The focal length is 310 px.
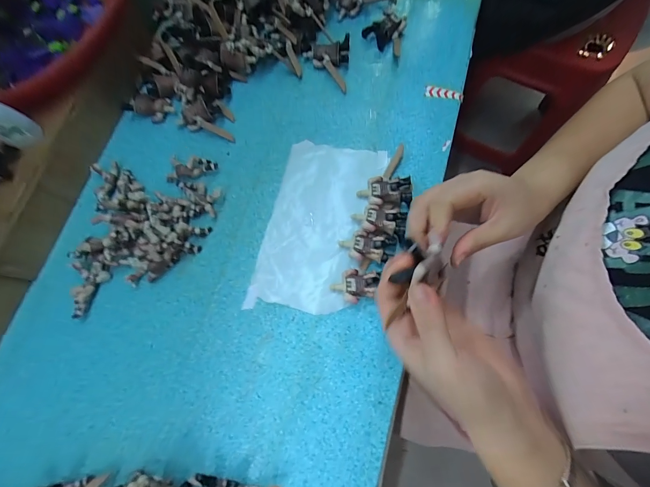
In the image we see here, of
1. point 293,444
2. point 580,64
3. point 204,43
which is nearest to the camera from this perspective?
point 293,444

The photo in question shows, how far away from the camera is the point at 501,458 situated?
0.206 metres

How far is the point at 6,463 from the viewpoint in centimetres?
30.0

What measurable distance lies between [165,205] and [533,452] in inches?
15.86

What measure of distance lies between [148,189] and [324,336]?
10.84 inches

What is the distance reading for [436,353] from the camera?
0.652ft

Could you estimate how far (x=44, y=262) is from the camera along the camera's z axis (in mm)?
360

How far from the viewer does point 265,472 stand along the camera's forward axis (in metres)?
0.286

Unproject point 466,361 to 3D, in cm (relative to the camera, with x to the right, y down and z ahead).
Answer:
(9.3, 7.8, 20.3)

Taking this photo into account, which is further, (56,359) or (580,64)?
(580,64)

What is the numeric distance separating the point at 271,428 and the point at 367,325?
135 millimetres

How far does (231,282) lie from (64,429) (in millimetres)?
214

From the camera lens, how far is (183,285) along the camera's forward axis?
0.340 m

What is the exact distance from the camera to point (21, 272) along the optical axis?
0.338m

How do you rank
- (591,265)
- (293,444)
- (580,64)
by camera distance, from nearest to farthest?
(591,265)
(293,444)
(580,64)

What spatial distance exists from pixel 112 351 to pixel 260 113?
0.324m

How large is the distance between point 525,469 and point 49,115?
21.44 inches

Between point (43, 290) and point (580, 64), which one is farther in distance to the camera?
point (580, 64)

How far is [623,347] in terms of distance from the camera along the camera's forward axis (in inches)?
7.40

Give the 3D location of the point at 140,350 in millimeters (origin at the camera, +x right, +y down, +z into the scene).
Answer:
(-195, 113, 325)

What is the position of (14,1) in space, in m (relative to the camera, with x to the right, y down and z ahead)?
(-0.365, -0.283, 0.360)

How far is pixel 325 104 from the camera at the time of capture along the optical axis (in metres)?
0.391

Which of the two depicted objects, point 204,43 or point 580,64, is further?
point 580,64
